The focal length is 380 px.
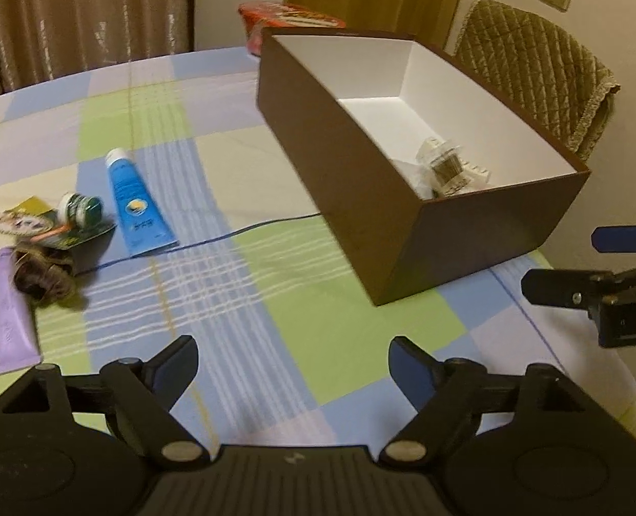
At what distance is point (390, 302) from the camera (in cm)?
31.2

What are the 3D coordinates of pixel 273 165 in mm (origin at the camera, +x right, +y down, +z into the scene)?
(-47, -101, 406)

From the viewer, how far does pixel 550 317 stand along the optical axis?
327 millimetres

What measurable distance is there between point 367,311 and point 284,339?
0.07 m

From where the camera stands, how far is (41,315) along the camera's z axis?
24.6cm

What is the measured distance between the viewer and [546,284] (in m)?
0.16

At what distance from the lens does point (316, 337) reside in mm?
281

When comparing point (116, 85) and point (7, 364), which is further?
point (116, 85)

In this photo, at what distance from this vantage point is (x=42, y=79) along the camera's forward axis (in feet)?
3.50

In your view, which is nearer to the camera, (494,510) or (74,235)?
(494,510)

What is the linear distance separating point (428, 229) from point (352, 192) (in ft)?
0.26

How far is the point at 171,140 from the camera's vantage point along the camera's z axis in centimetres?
41.0

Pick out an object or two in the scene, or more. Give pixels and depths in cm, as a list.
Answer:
- blue tube (138, 204): 31.9 cm
- counter (251, 291): 29.8 cm

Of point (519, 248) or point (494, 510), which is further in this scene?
point (519, 248)

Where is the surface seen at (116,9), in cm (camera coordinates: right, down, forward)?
(-72.5, -91.2, 103.5)

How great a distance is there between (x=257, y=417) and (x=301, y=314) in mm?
89

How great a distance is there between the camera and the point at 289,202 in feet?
1.22

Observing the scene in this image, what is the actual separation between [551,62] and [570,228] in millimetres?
378
